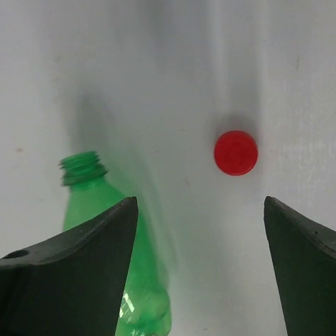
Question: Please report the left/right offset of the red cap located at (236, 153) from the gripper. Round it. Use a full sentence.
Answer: The TCP must translate sideways to align with the red cap located at (236, 153), by 1 inch to the right.

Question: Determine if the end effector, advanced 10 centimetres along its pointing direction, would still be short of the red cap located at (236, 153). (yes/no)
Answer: no

